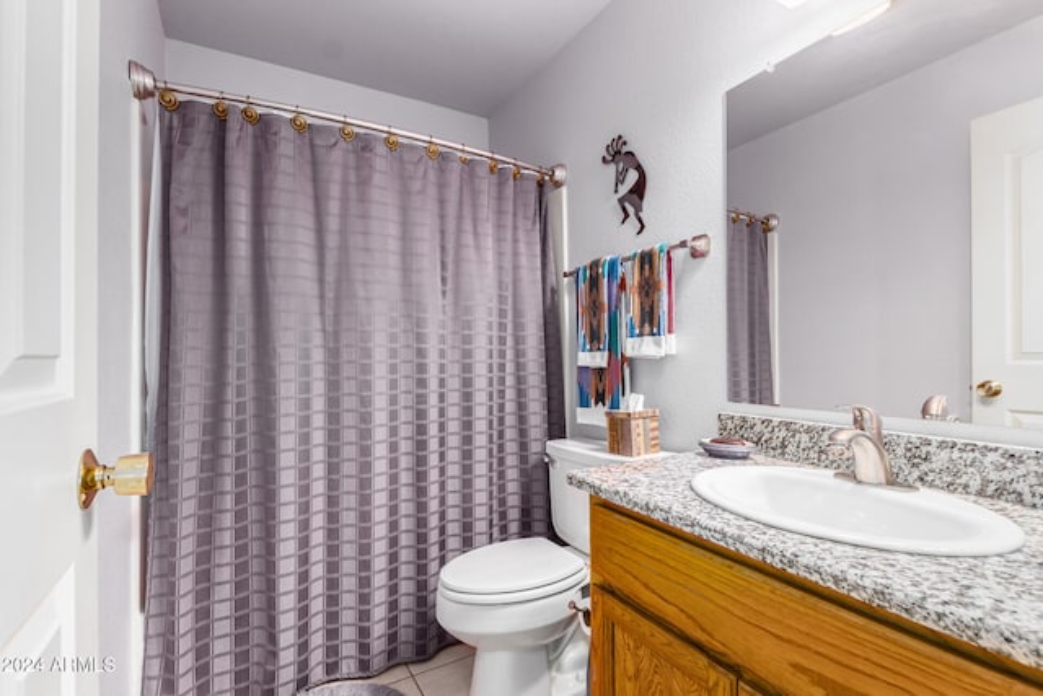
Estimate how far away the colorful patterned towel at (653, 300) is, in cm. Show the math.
Endpoints: (650, 247), (649, 358)
True span ≈ 35.9 cm
Span in pixels = √((650 - 649)² + (358 - 247)²) = 111 px
Focal length ≈ 470 px
Distance from the camera = focal length × true span / span in pixels = 470 × 35.9 / 111 = 152.0 cm
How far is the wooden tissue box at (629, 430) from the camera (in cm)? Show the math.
Endpoints: (606, 433), (660, 433)
True span ≈ 16.5 cm
Span in pixels = 660 - 606 = 54 px
Distance from the camera = focal length × true span / span in pixels = 470 × 16.5 / 54 = 143.6 cm
